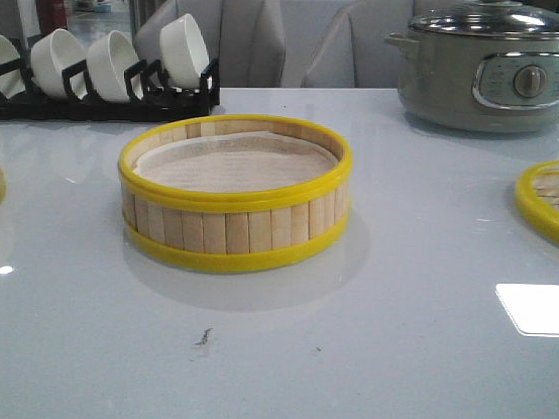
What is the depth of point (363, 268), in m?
0.412
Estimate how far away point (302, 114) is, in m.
0.827
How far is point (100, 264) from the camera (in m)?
0.421
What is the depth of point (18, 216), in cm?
49.6
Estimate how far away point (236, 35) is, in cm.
154.4
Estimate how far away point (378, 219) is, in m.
0.485
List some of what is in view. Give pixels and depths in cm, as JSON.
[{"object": "yellow woven bamboo steamer lid", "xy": [556, 196], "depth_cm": 47.1}, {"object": "green electric cooking pot", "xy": [523, 82], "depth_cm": 62.4}, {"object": "black dish rack", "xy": [147, 102], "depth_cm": 75.4}, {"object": "white steamer liner paper", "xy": [232, 162], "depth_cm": 54.6}, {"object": "glass pot lid", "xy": [497, 11], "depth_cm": 69.8}]
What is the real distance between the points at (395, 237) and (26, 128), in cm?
58.6
